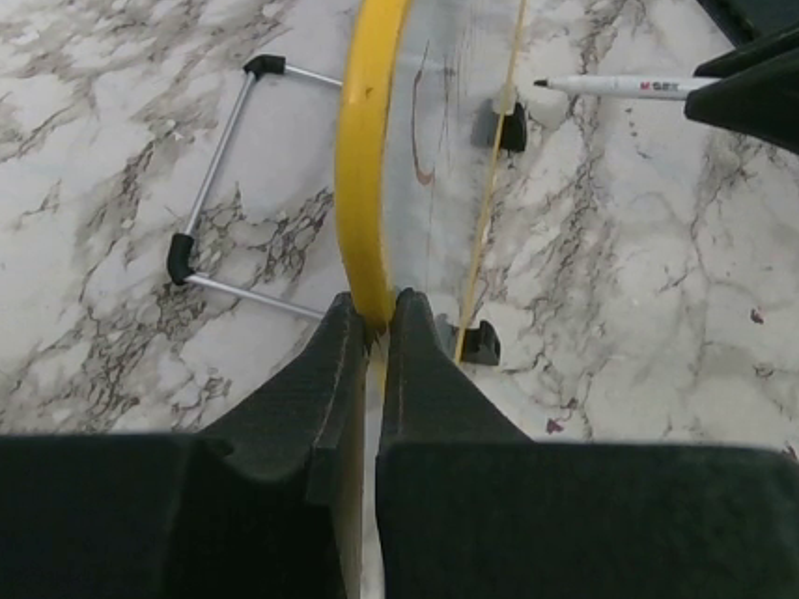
finger-to-white marker gap: 20 cm
